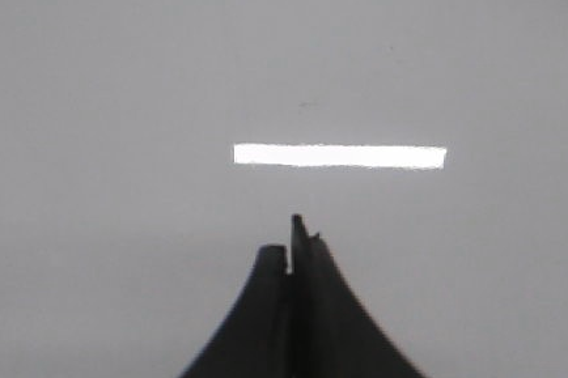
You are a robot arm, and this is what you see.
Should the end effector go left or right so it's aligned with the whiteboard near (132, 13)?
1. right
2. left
2. left
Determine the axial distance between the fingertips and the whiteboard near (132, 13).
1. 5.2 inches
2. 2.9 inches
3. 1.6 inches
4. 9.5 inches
4. 9.5 inches
